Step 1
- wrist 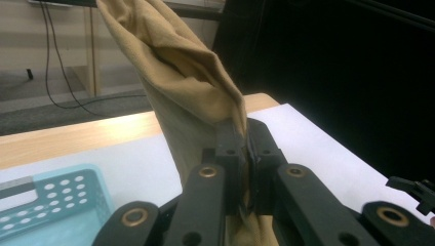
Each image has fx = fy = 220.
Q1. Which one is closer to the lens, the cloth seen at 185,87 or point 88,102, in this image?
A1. the cloth seen at 185,87

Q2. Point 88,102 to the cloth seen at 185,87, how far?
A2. 1613mm

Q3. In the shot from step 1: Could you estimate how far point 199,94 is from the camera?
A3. 99mm

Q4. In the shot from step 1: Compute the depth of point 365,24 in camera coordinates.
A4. 960mm

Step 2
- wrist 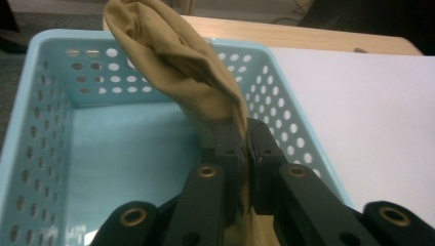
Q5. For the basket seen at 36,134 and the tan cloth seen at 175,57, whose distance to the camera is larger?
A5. the basket

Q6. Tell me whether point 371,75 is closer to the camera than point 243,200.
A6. no

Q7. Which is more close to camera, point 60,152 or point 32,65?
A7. point 32,65

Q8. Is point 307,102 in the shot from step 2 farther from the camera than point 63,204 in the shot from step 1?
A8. yes

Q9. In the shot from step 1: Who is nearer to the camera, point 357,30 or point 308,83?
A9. point 357,30

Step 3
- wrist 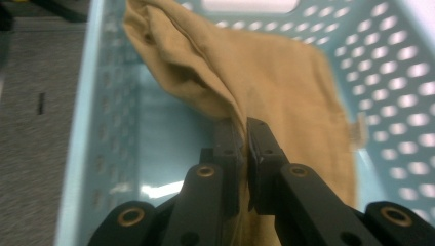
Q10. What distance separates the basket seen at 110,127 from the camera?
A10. 116mm

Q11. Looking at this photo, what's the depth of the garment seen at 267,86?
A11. 183mm

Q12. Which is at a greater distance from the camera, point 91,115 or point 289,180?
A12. point 91,115

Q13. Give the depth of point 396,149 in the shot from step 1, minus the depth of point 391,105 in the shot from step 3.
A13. 771mm

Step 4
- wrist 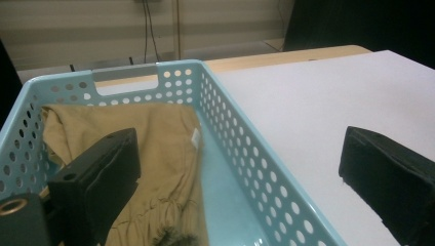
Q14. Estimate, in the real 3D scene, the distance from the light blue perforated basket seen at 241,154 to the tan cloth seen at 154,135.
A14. 112mm

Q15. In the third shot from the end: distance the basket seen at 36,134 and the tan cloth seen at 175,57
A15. 117mm

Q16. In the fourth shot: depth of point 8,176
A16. 174mm

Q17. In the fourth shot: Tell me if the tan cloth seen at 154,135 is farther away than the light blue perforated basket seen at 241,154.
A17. yes

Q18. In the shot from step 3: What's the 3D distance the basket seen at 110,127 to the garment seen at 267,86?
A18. 122mm

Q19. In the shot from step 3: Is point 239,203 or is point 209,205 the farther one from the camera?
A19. point 239,203

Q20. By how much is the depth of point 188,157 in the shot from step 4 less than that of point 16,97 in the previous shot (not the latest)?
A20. 608mm

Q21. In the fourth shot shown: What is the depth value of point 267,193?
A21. 202mm

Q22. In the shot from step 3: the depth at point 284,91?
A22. 186mm

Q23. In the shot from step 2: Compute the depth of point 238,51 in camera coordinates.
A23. 234mm

